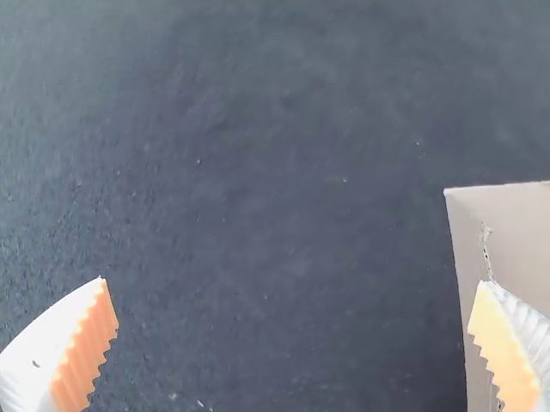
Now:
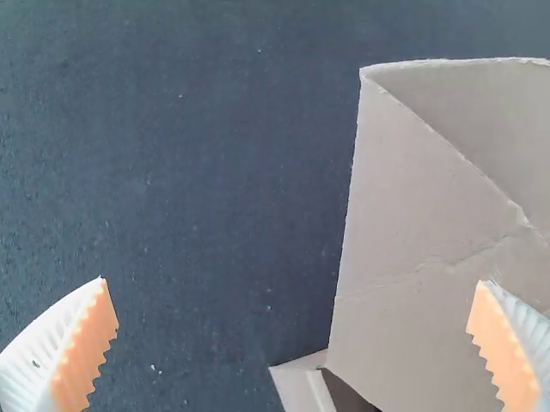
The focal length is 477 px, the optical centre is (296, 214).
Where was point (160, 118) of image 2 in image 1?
[322, 202]
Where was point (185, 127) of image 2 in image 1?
[346, 214]
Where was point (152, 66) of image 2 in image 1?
[315, 147]
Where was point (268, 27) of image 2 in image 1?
[422, 123]
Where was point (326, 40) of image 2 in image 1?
[473, 142]
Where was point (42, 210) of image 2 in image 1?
[196, 274]
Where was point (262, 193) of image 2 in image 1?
[411, 286]
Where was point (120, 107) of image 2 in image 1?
[283, 184]
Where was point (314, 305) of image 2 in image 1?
[443, 390]
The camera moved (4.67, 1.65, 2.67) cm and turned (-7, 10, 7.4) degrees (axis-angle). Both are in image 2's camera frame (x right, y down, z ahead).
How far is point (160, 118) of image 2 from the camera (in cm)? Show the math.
In image 1: (322, 202)
Lens distortion: too large to triangulate
Estimated depth ≈ 29.3 cm
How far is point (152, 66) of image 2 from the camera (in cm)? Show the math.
In image 1: (315, 147)
Lens distortion: too large to triangulate
Estimated depth ≈ 30.5 cm
